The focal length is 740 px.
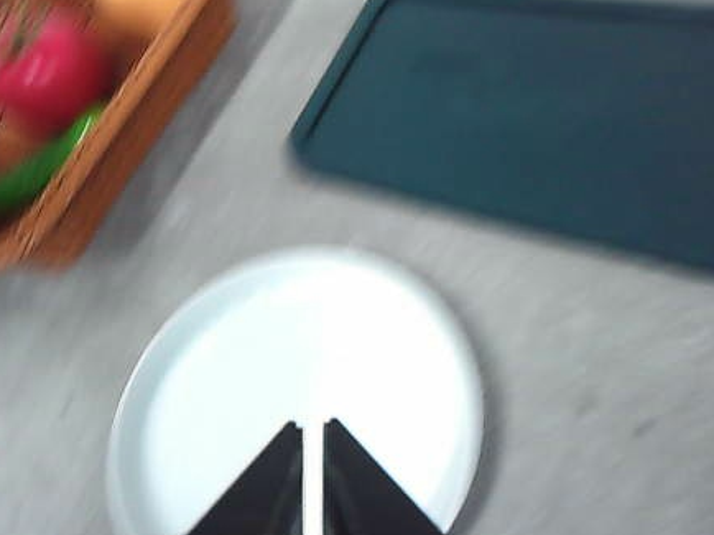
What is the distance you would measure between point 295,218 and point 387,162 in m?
0.063

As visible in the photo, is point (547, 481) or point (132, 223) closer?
point (547, 481)

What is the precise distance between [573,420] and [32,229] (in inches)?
11.83

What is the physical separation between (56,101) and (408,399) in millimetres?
313

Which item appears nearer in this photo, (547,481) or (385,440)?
(547,481)

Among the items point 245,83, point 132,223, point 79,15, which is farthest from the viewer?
point 79,15

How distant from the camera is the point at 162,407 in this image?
15.30 inches

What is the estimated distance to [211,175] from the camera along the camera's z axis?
474 millimetres

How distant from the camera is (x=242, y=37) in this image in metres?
0.533

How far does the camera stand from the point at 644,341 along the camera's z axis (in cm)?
34.4

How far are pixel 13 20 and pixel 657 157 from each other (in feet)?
1.505

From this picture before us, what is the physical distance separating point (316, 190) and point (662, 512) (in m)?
0.245

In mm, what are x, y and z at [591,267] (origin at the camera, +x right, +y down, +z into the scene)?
(113, 0, 368)

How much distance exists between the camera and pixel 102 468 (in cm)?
38.9

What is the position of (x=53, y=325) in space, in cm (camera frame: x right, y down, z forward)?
(-18.8, 3.6, 44.9)

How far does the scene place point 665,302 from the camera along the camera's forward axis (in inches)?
13.78

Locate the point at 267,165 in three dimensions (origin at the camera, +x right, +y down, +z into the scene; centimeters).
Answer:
(-5.6, -6.4, 46.3)

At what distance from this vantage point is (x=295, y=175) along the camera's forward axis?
45.2 cm

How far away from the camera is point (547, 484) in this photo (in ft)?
1.065

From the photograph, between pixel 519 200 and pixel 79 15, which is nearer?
pixel 519 200

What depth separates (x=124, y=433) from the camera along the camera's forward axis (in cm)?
37.8

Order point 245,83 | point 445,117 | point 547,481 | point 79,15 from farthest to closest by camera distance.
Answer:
point 79,15 > point 245,83 > point 445,117 > point 547,481

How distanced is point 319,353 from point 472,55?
0.207 meters
